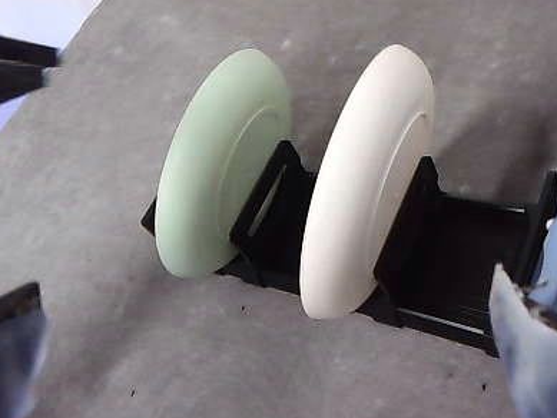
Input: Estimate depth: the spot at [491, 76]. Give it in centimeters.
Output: 60.4
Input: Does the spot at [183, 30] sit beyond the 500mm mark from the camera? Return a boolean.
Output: true
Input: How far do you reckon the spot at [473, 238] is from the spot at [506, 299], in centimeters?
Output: 39.8
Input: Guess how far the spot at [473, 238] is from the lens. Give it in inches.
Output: 20.1
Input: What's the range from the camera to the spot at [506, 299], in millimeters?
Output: 128
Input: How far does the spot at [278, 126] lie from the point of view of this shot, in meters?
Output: 0.544
